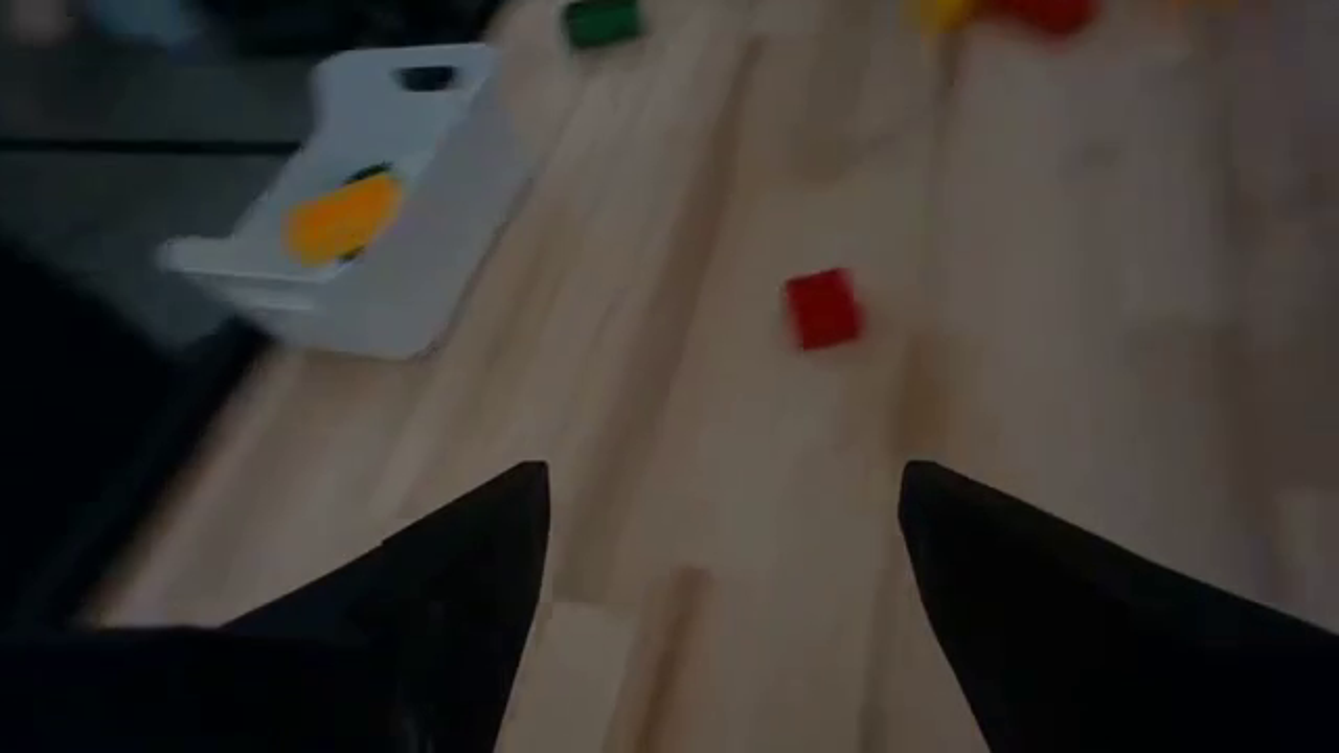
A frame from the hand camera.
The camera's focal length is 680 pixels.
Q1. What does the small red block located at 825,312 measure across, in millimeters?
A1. Approximately 31 millimeters.

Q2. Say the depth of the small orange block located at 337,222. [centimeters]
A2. About 39 centimeters from the camera.

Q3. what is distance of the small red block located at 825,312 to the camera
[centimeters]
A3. The depth is 33 centimeters.

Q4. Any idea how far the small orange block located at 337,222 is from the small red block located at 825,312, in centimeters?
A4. 28 centimeters or so.

